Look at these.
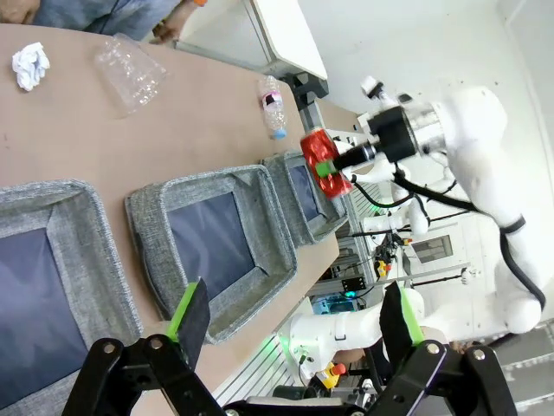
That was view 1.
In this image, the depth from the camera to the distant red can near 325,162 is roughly 53 centimetres.
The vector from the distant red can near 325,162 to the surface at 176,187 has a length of 25 centimetres.
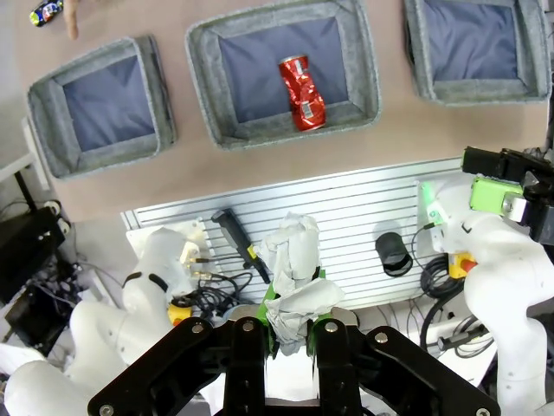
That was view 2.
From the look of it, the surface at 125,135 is 57 centimetres from the camera.
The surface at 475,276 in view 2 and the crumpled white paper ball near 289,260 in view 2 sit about 52 centimetres from each other.
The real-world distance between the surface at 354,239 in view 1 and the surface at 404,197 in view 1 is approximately 50 centimetres.
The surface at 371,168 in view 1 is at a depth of 164 centimetres.
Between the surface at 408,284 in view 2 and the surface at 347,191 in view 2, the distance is 40 centimetres.
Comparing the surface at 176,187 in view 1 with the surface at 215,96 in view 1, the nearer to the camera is the surface at 176,187 in view 1.
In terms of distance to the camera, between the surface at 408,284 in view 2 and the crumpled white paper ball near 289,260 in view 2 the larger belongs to the surface at 408,284 in view 2.
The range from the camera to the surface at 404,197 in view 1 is 156 centimetres.
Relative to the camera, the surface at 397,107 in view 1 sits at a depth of 48 centimetres.
